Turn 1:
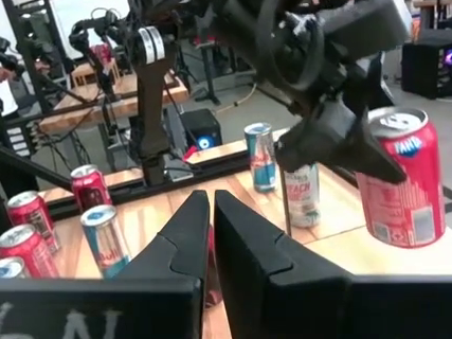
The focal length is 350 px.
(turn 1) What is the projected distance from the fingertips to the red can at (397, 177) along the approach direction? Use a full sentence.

Ignoring sideways offset, the red can at (397, 177) is ahead of the fingertips along the gripper's axis by 15.1 cm.

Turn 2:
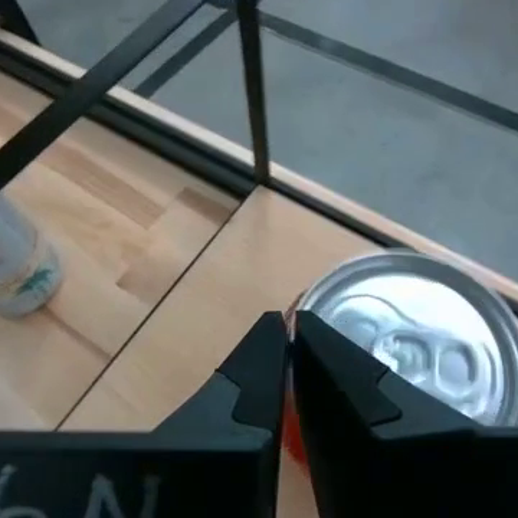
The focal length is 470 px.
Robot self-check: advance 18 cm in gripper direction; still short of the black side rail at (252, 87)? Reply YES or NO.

NO

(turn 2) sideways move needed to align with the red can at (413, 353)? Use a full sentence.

The horizontal offset in the image from the tool tip to the red can at (413, 353) is 3.0 cm right.

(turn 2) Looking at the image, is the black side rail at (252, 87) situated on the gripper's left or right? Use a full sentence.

The side of the gripper that the black side rail at (252, 87) is on is the left.

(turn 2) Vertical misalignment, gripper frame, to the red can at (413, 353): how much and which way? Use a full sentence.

The gripper-frame vertical offset from the gripper line to the red can at (413, 353) comes out to 0.8 cm down.

